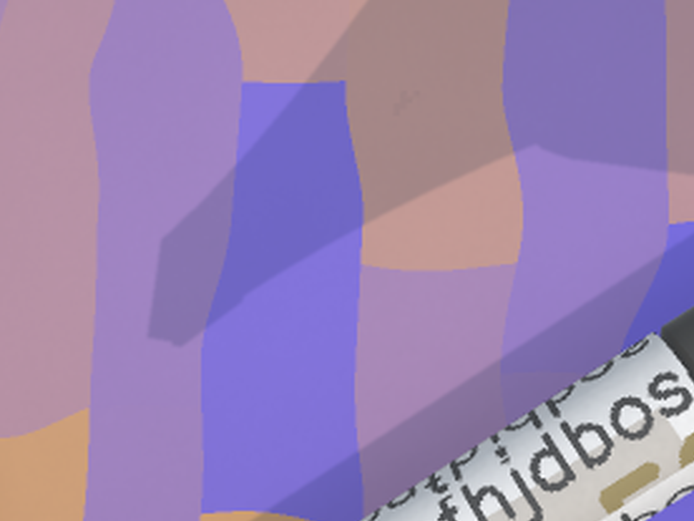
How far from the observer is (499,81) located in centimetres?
13.5

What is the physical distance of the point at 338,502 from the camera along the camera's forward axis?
5.21 inches

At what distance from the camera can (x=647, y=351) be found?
0.118 metres

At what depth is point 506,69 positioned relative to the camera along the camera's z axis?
0.135 meters

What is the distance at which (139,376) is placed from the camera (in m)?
0.137

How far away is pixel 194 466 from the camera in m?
0.135

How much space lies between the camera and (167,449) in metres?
0.136
